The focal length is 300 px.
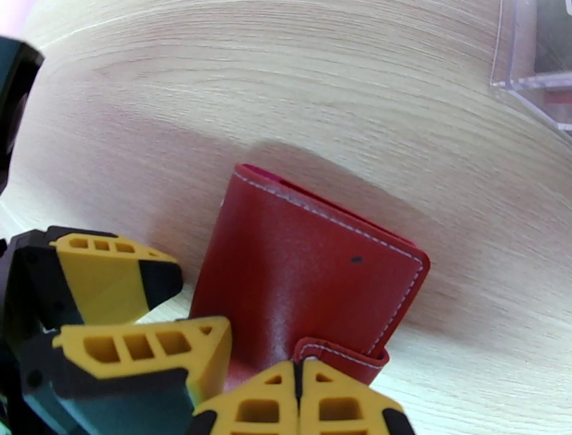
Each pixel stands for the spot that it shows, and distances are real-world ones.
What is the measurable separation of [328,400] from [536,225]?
98mm

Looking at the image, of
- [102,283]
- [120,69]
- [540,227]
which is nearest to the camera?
[540,227]

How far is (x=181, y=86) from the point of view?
121mm

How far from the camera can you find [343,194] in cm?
10.8

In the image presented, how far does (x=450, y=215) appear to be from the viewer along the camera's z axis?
3.84 inches

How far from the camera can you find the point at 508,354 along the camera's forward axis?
96mm

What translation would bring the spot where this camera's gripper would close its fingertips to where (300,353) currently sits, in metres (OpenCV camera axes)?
(-0.001, -0.005, 0.006)

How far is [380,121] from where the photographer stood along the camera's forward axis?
100 mm

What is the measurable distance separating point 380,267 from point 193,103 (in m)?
0.103

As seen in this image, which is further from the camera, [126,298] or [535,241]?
[126,298]

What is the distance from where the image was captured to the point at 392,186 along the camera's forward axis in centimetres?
10.2

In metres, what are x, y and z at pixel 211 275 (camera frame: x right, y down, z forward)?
(-0.031, 0.019, 0.108)

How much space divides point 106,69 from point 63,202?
3.84 inches

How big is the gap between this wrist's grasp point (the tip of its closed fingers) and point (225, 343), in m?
0.028

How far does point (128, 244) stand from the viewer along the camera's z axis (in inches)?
4.87

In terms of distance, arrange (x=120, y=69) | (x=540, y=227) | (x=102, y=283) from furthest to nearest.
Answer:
(x=120, y=69)
(x=102, y=283)
(x=540, y=227)

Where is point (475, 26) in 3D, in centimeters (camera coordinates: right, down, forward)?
(7.1, -7.9, 8.0)

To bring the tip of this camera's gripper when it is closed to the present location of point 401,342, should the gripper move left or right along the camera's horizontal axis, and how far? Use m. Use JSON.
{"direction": "right", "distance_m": 0.041}

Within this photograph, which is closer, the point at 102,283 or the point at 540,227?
the point at 540,227

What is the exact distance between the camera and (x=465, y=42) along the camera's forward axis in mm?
84

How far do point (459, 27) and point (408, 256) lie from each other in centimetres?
9.1

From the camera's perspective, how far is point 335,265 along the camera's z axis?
94 mm

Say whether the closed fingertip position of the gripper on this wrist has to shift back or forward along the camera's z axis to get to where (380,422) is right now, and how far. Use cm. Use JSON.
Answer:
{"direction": "back", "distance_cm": 3.5}

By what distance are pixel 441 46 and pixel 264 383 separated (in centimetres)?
12.8

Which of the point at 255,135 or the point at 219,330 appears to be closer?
the point at 219,330

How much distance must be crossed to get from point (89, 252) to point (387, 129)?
0.415ft

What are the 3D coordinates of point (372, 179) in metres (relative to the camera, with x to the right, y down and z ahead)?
(0.027, -0.016, 0.104)
